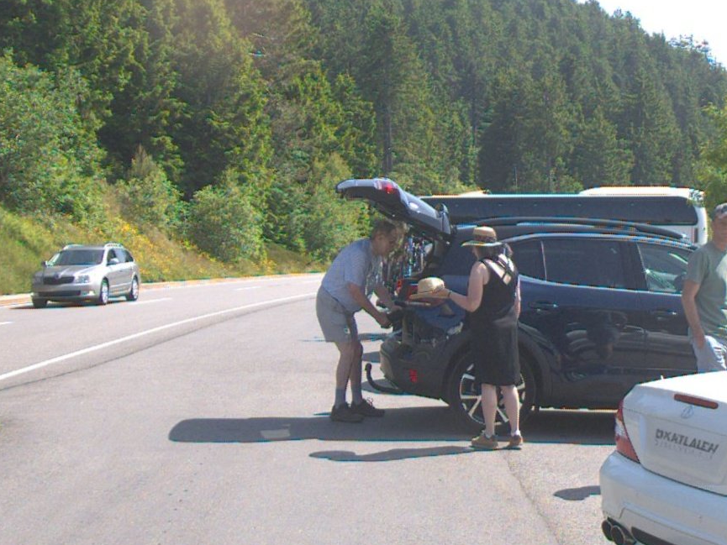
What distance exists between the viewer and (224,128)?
7995 centimetres

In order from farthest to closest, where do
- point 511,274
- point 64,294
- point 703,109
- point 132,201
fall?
point 132,201, point 64,294, point 703,109, point 511,274

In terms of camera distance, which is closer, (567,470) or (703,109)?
(567,470)

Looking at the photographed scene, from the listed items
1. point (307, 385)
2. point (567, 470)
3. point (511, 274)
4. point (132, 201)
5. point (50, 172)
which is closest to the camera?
point (567, 470)

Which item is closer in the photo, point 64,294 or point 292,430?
point 292,430

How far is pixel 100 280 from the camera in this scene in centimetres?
3403

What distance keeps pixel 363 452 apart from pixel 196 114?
7163cm

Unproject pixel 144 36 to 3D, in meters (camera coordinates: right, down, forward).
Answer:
(-12.29, -12.63, 76.79)

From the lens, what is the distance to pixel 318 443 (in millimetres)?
10324

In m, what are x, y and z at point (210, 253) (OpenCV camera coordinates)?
(-8.23, -1.01, 73.90)

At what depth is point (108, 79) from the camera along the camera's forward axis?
71.7 m

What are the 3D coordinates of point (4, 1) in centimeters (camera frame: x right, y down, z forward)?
(-1559, -1126, 5974)

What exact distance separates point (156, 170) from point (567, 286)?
6040cm

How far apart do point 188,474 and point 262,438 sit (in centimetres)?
158

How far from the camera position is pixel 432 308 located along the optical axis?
10593 mm

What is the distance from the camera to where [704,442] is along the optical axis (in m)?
5.20

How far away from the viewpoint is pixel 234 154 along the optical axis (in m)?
79.4

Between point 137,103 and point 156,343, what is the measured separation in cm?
5897

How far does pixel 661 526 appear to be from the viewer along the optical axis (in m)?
5.35

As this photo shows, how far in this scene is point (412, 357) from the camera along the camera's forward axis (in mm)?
10834

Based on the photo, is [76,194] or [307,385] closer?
[307,385]

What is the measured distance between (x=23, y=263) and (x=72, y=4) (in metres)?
19.7

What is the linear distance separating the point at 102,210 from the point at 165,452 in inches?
2135
